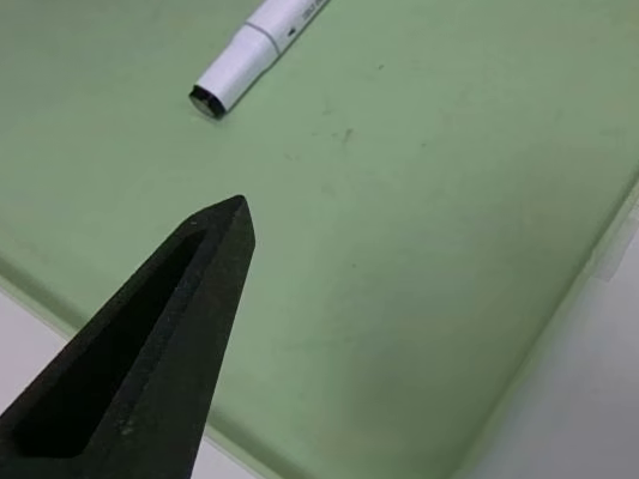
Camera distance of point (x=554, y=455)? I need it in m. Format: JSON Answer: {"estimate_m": 0.228}
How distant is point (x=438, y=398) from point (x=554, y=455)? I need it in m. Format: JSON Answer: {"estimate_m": 0.041}
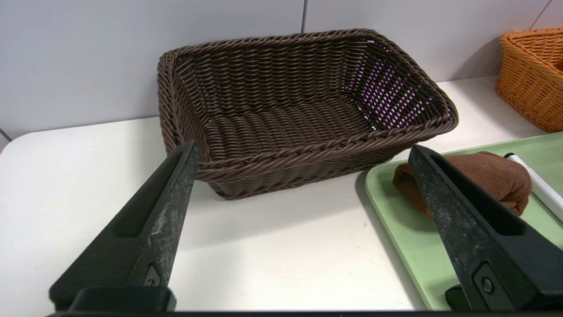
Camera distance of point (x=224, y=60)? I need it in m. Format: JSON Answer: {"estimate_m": 0.355}
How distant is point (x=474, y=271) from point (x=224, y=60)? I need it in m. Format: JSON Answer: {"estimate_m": 0.340}
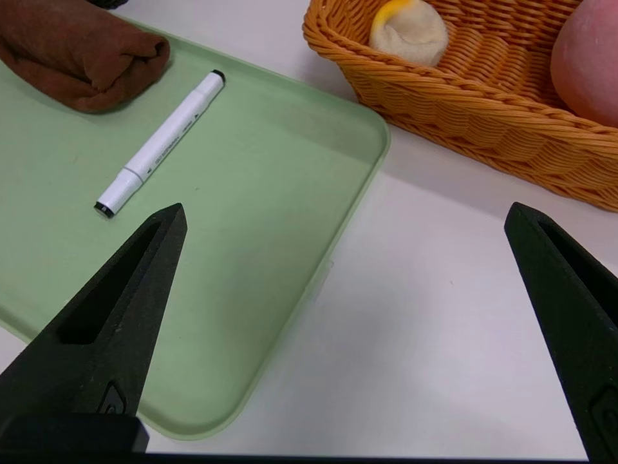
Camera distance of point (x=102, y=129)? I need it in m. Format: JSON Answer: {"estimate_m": 0.344}
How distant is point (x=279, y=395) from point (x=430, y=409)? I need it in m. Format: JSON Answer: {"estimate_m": 0.090}
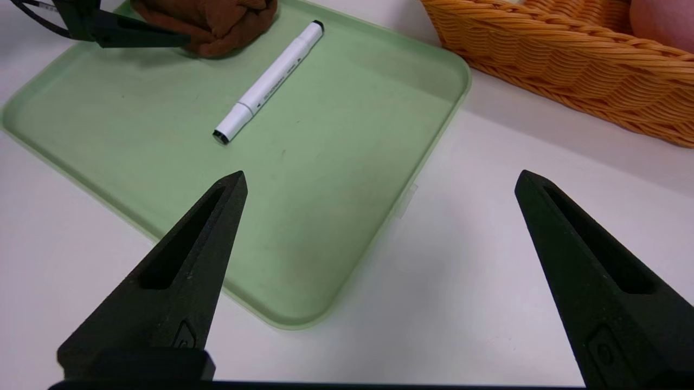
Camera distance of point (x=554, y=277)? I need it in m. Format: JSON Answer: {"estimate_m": 0.092}
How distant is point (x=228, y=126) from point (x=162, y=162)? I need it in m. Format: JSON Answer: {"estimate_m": 0.068}
